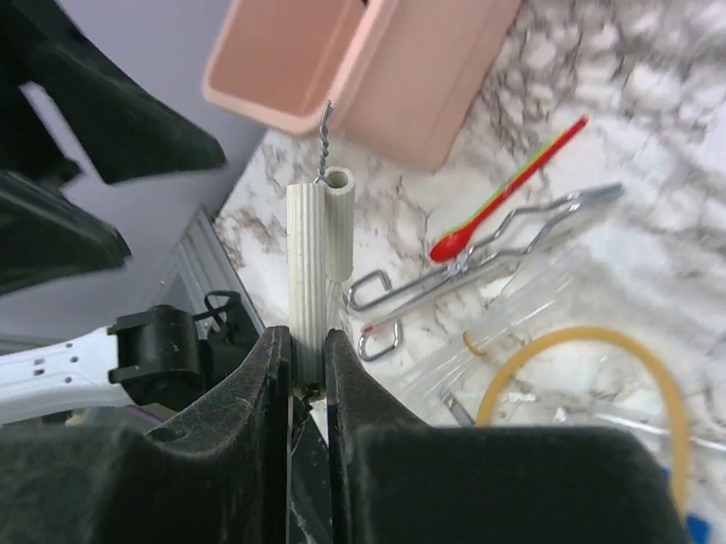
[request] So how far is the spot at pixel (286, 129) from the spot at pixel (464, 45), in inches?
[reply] About 5.8 inches.
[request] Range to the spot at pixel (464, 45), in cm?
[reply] About 36.4 centimetres.
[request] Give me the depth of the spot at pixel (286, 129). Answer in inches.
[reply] About 13.1 inches.
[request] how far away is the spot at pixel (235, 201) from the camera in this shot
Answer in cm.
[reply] About 64.8 centimetres.
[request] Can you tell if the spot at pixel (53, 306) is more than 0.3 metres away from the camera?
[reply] Yes.
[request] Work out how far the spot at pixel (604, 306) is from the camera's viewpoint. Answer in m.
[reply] About 0.311 metres.
